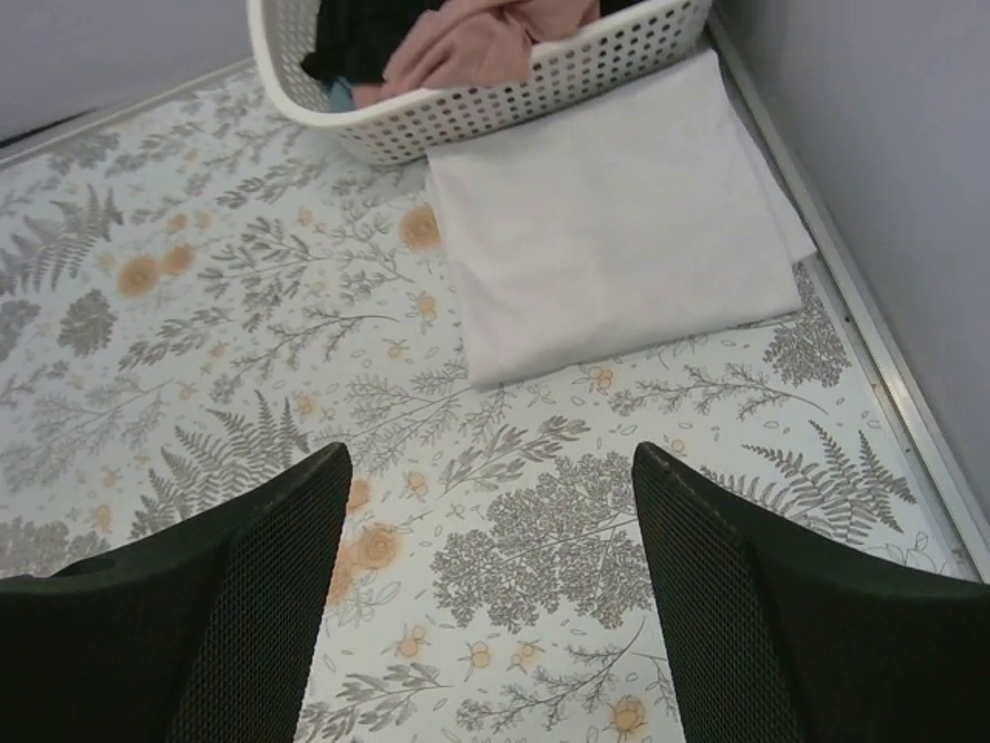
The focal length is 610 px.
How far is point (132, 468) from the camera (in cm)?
47.1
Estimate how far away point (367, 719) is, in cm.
38.1
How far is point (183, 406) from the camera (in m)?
0.476
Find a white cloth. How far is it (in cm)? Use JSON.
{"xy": [624, 223], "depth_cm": 41.2}
